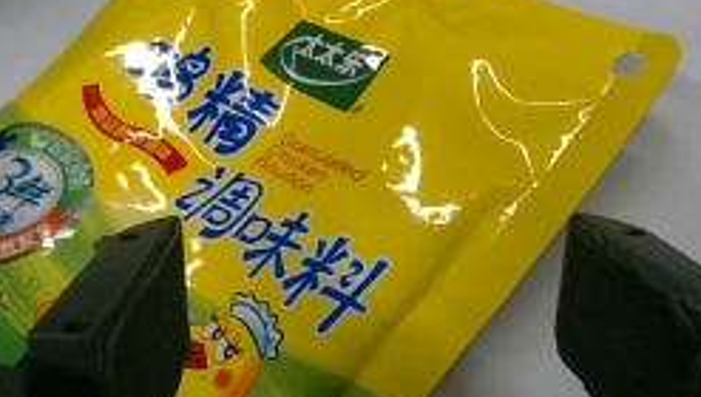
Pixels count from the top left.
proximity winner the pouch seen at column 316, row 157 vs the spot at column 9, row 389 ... The spot at column 9, row 389.
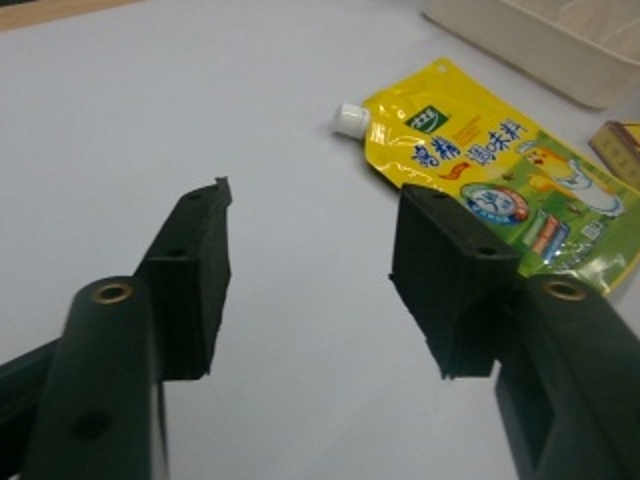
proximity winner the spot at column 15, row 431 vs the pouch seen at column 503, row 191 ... The spot at column 15, row 431.
